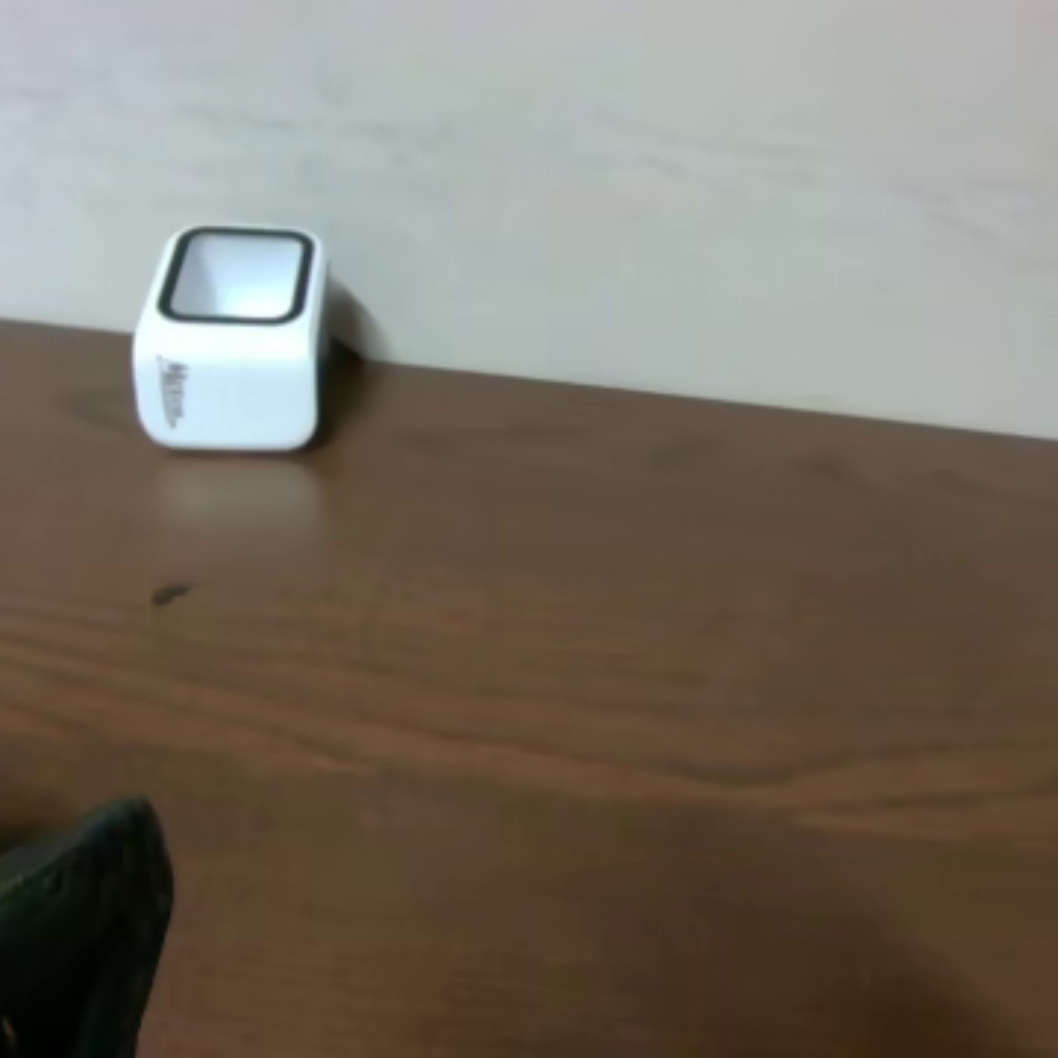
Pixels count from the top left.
Is the horizontal gap from the scanner to the right edge bigger than half the image width?
yes
Want the scanner farther from the image centre? Push it from which side, right or left?
right
